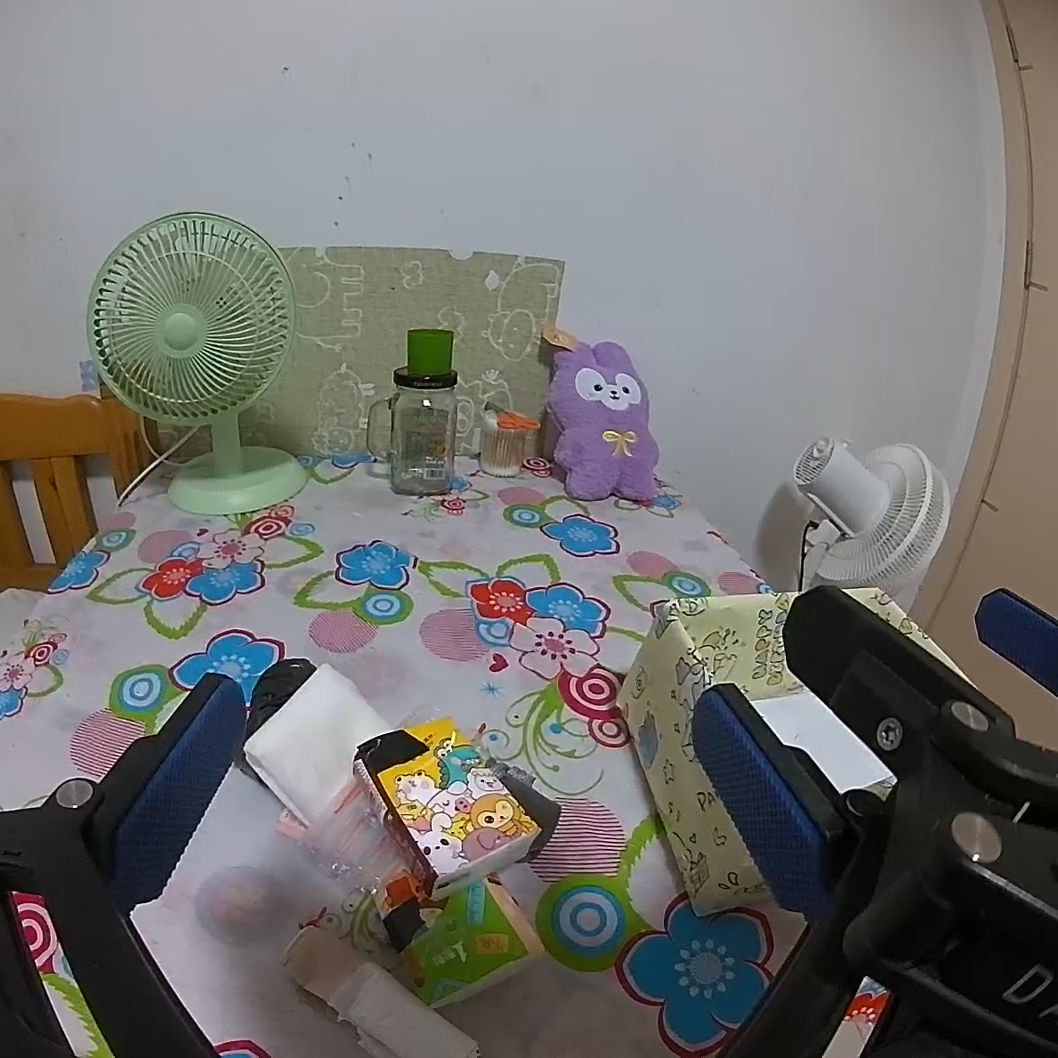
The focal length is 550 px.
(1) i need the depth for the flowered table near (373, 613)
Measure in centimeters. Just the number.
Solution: 43.3
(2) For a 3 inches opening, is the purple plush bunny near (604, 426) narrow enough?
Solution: no
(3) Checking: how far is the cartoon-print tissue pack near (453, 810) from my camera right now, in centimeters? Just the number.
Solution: 20.2
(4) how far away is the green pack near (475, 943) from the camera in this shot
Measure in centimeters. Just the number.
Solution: 17.2
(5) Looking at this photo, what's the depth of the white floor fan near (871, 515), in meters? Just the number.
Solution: 0.686
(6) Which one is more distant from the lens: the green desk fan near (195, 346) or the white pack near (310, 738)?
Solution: green desk fan
